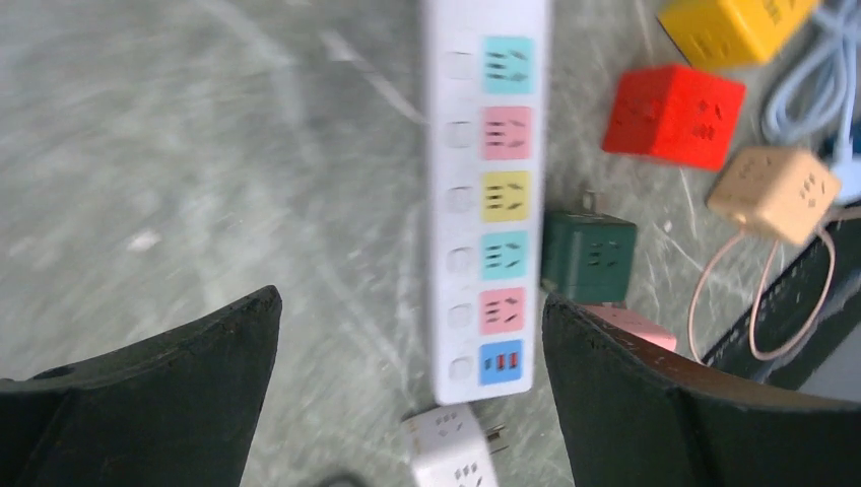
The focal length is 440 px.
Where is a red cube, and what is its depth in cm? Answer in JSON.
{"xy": [676, 107], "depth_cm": 27.8}
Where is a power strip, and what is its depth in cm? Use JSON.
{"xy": [488, 35], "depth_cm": 26.9}
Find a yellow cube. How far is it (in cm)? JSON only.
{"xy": [727, 32], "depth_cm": 28.6}
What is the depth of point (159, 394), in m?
0.081
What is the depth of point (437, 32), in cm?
26.3
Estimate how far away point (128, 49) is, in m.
0.254
